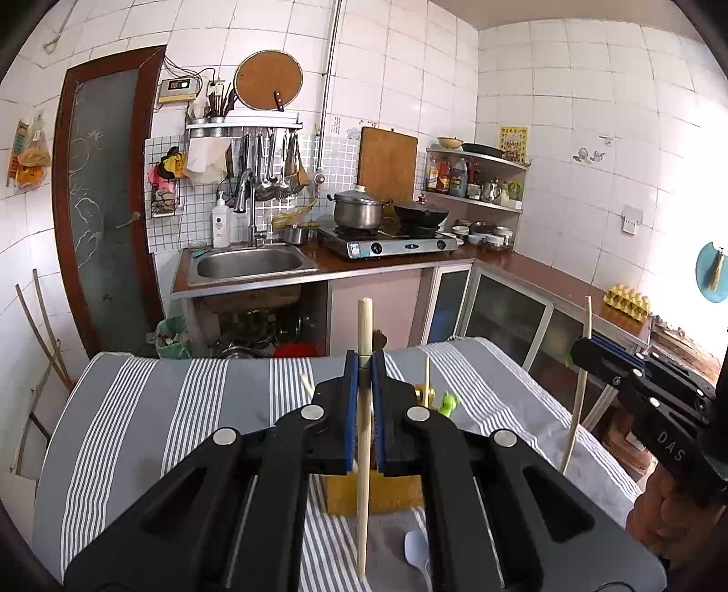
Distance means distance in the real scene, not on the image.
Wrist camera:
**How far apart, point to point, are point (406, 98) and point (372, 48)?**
Close to 1.4 ft.

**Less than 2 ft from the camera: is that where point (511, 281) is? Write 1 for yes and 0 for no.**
0

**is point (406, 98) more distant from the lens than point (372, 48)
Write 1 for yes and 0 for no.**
1

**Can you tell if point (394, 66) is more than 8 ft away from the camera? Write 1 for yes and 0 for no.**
0

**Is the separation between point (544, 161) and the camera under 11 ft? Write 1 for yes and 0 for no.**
1

